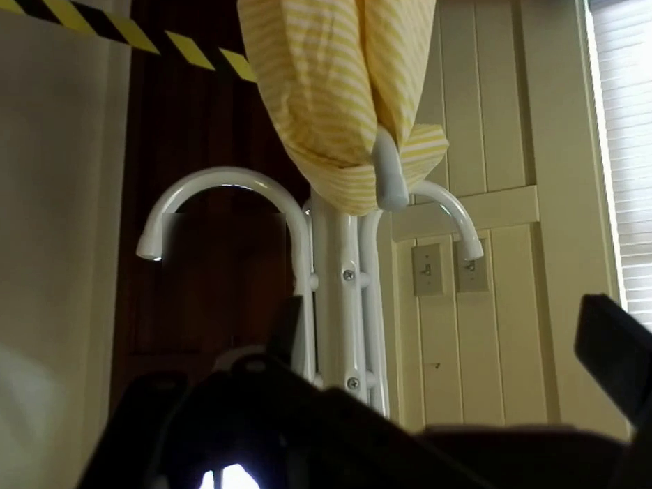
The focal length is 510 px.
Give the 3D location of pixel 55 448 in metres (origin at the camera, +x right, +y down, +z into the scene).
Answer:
(-0.767, 0.579, 1.483)

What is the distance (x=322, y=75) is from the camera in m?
0.304

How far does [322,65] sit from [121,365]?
4.959 ft

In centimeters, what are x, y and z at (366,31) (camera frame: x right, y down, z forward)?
(2.4, -12.8, 30.8)

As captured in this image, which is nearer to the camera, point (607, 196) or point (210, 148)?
point (607, 196)

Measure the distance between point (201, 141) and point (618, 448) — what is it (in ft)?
5.076

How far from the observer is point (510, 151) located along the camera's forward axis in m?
1.090

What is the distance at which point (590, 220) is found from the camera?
3.227 ft

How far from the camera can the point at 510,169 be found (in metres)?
1.084

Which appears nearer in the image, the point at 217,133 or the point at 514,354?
the point at 514,354

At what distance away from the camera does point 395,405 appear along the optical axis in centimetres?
111.2

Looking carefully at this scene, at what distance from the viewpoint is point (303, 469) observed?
3.81 inches

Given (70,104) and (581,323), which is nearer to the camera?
(581,323)

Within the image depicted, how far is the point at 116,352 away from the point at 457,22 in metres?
1.349

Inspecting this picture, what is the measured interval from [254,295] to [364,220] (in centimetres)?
97.8

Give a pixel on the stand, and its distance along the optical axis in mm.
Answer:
(334, 309), 400 mm

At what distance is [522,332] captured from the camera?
1021 millimetres

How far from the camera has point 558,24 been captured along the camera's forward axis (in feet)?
3.522
